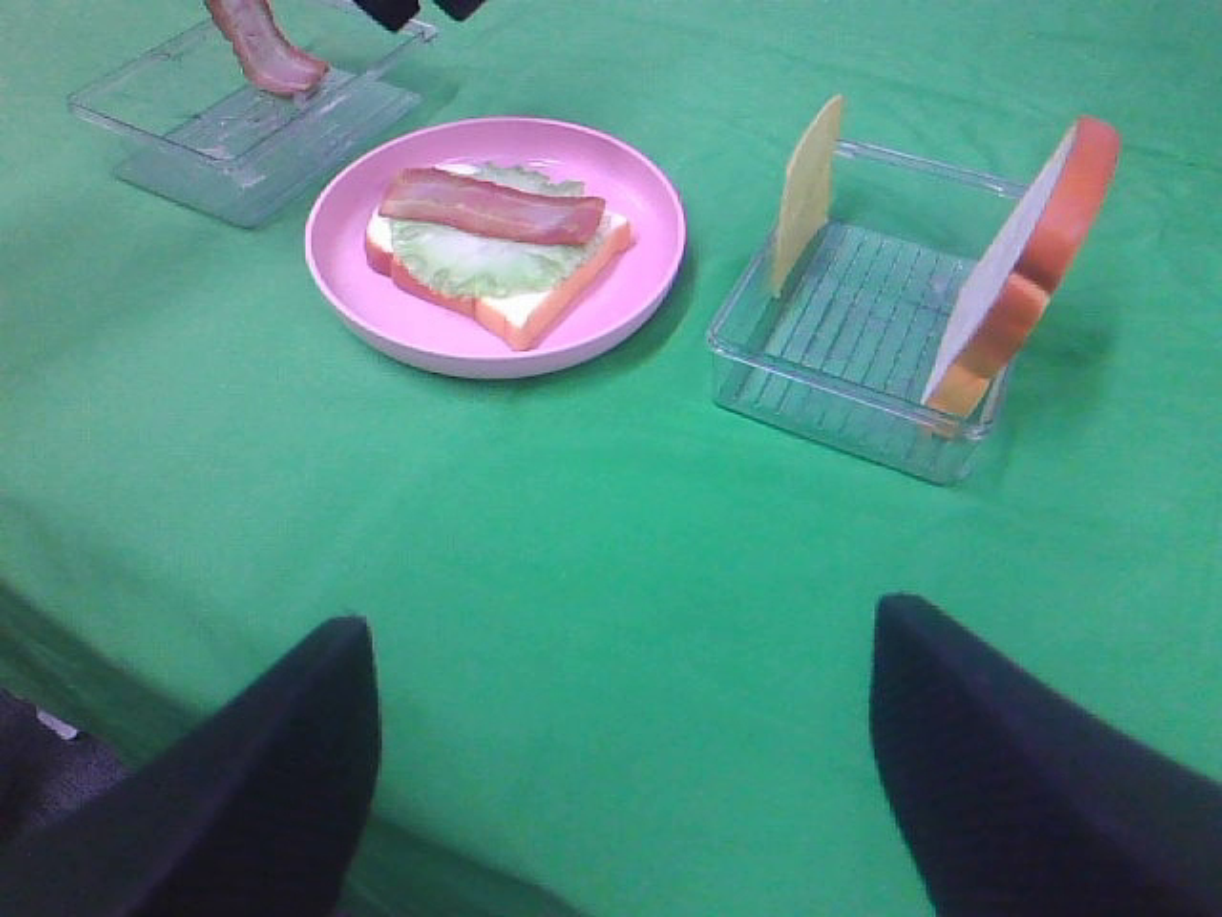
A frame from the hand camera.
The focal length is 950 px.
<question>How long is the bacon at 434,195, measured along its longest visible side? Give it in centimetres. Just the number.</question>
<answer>11.9</answer>
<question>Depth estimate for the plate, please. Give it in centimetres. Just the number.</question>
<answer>49.7</answer>
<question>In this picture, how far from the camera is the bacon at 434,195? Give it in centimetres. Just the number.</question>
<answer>52.8</answer>
